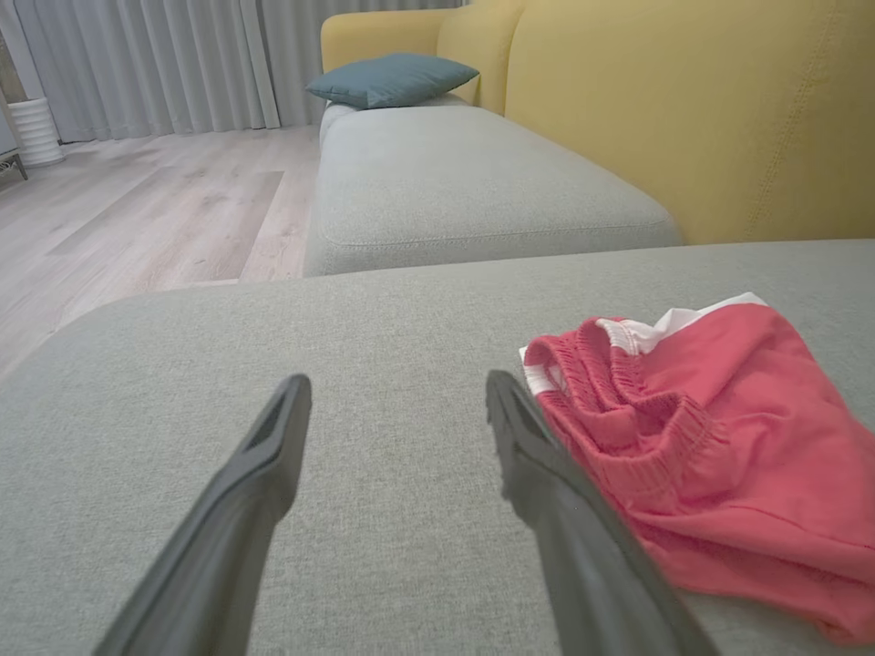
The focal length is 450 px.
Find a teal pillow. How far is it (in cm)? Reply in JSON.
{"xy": [394, 80], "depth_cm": 151.2}
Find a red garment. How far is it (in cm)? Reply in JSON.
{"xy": [710, 431], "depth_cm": 18.5}
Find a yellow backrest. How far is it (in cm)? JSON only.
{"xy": [779, 112], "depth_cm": 52.8}
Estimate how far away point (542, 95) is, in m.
1.175
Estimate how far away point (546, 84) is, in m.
1.148
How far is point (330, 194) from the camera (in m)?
0.766
